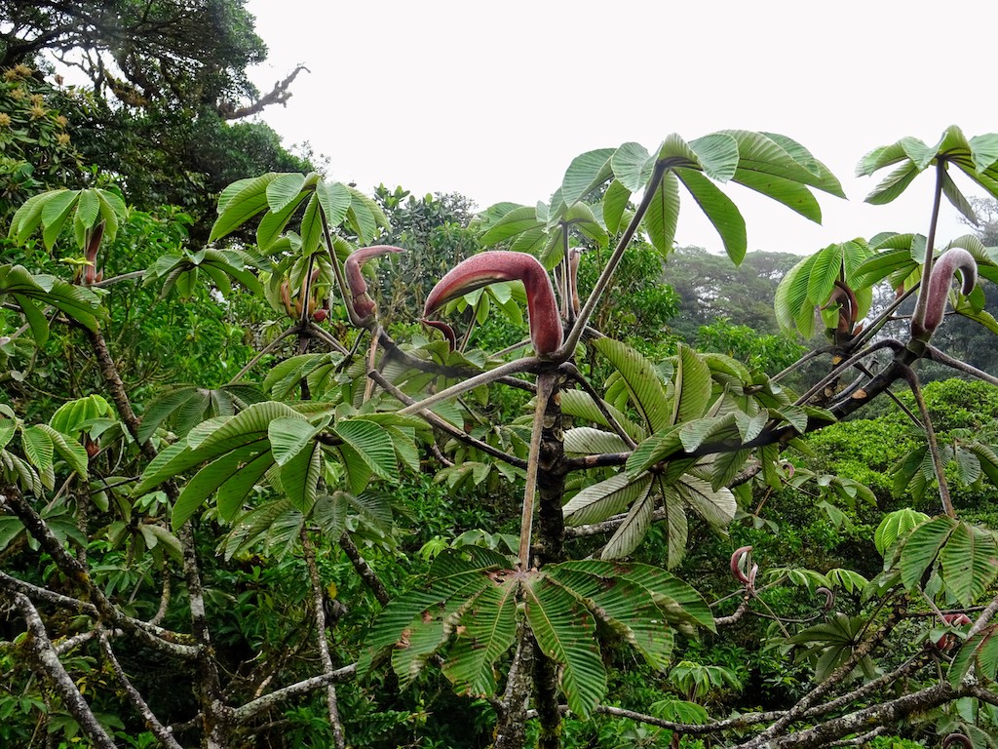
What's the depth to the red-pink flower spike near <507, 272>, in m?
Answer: 1.653
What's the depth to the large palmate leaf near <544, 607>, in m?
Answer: 1.394
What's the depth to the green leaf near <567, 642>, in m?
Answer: 1.344
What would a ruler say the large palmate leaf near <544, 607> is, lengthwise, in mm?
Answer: 561
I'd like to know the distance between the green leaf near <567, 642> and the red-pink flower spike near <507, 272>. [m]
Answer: 0.702
